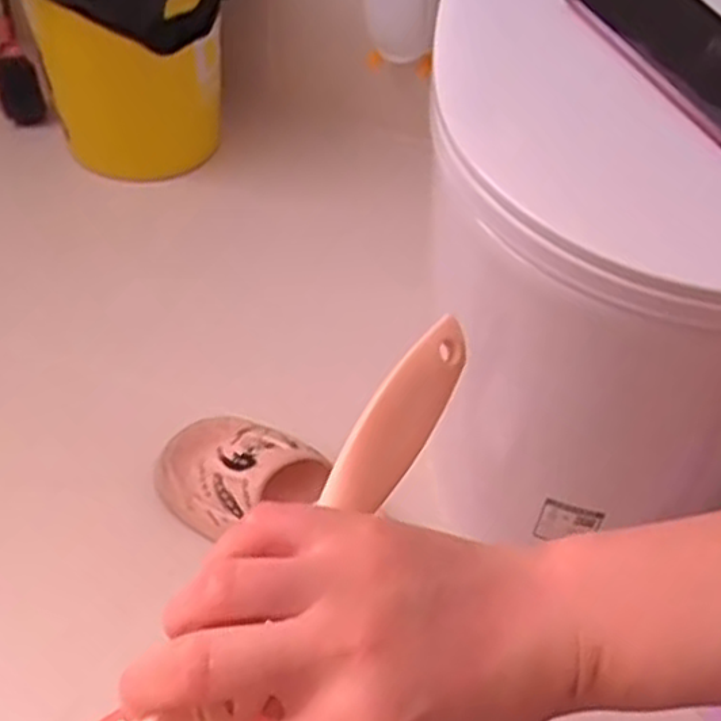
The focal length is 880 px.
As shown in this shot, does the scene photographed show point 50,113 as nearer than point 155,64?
No

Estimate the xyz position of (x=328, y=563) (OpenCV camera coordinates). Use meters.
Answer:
(-0.010, 0.063, 0.271)

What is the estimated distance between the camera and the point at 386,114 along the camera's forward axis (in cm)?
130.3

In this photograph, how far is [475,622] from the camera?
27.3 centimetres

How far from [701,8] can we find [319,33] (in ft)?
2.562

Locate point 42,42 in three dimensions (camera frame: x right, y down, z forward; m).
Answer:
(-0.373, -0.373, 1.054)

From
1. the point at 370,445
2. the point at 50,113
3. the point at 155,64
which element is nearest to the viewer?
the point at 370,445

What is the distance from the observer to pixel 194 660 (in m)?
0.246

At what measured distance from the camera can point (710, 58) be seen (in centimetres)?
55.5

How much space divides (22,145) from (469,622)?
1.088 meters

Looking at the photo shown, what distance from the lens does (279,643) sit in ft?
0.820

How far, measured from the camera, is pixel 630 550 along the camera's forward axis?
291mm

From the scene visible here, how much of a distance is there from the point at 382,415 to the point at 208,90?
897 mm

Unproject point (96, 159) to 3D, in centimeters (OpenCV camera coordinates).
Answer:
(-34.4, -26.3, 116.8)

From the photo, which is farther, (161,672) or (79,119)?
(79,119)

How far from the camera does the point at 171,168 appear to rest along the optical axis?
3.858ft

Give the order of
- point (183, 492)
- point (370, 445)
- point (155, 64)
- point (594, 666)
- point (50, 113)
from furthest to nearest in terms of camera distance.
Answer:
1. point (50, 113)
2. point (155, 64)
3. point (183, 492)
4. point (370, 445)
5. point (594, 666)

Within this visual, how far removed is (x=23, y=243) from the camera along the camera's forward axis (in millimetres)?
1102

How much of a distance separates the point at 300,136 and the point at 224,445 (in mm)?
734

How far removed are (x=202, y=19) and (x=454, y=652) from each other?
903 millimetres

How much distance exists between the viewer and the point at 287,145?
141.0 cm

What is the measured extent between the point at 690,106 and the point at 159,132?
78.6cm
